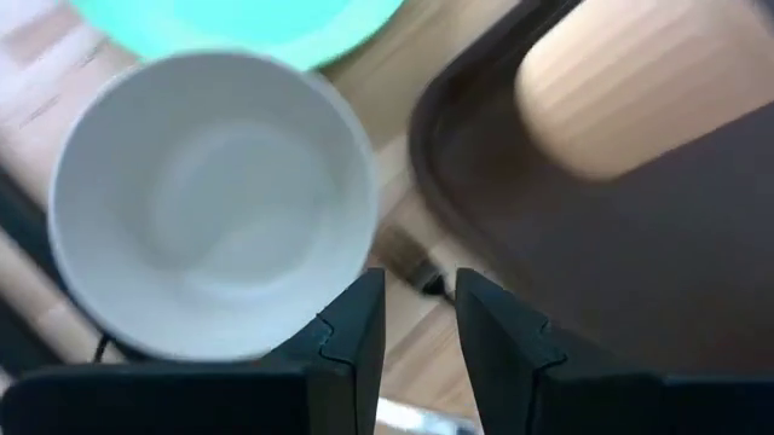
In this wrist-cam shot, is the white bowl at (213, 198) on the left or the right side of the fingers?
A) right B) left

B) left

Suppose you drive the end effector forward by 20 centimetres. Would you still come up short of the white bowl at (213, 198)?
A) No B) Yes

A) No

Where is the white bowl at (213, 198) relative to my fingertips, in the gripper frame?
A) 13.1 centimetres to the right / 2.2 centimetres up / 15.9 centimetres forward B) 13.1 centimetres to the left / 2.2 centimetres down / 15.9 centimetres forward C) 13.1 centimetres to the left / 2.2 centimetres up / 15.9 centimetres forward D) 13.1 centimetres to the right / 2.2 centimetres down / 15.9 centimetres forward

B) 13.1 centimetres to the left / 2.2 centimetres down / 15.9 centimetres forward

